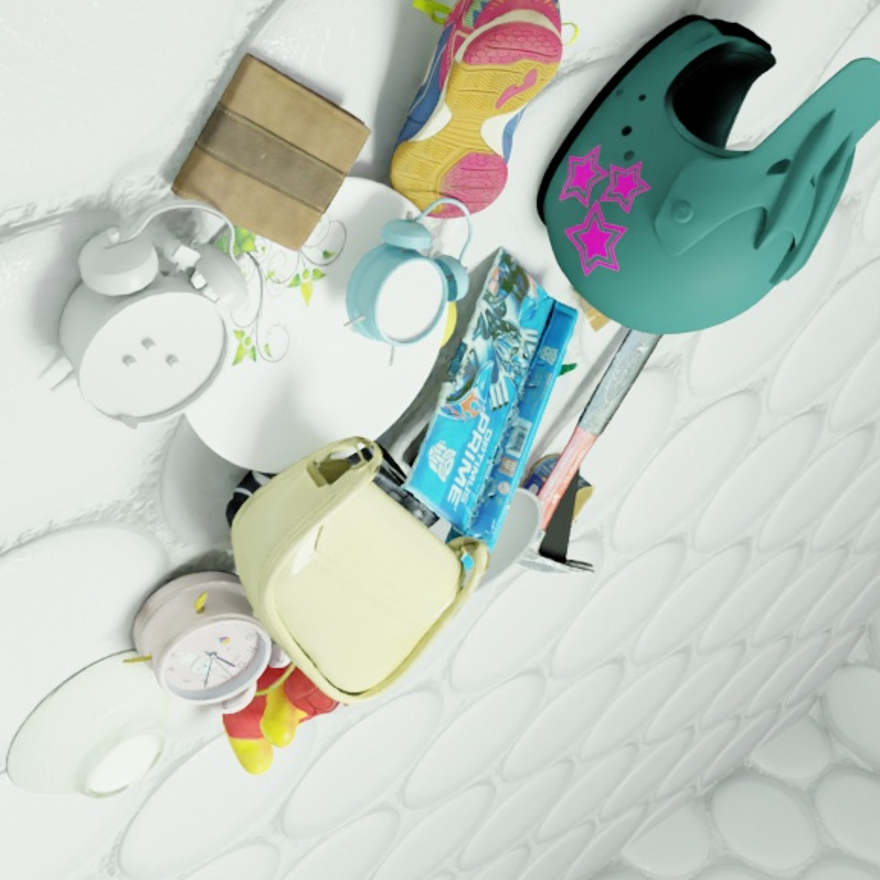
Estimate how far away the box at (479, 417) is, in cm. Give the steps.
Edge pixels: (542, 287), (446, 541)
Actual size ≈ 23.5 cm
Apparent size = √((542 - 446)² + (541 - 287)²) = 272 px
Focal length ≈ 1400 px
Distance = focal length × actual size / apparent size = 1400 × 23.5 / 272 = 121.0 cm
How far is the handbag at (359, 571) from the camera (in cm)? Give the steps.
Edge pixels: (260, 486), (429, 647)
Actual size ≈ 18.7 cm
Apparent size = √((429 - 260)² + (647 - 486)²) = 233 px
Distance = focal length × actual size / apparent size = 1400 × 18.7 / 233 = 112.4 cm
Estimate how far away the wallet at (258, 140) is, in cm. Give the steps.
Edge pixels: (310, 89), (233, 225)
Actual size ≈ 10.1 cm
Apparent size = √((310 - 233)² + (225 - 89)²) = 156 px
Distance = focal length × actual size / apparent size = 1400 × 10.1 / 156 = 90.6 cm
